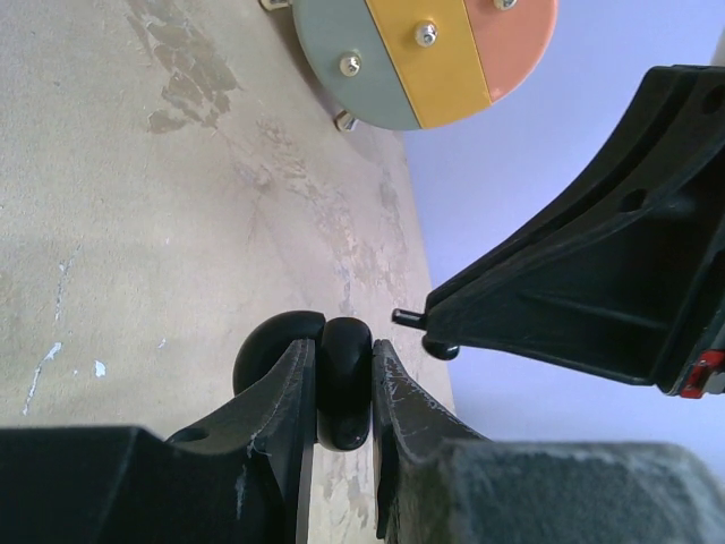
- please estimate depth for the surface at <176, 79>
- 28.5 centimetres
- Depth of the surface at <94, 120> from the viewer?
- 22.2 centimetres
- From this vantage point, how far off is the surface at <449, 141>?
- 79.5 centimetres
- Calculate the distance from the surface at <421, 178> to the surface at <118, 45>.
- 61.7 centimetres
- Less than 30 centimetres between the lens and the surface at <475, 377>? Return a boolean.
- False
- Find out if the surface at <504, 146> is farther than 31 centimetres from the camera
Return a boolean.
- True
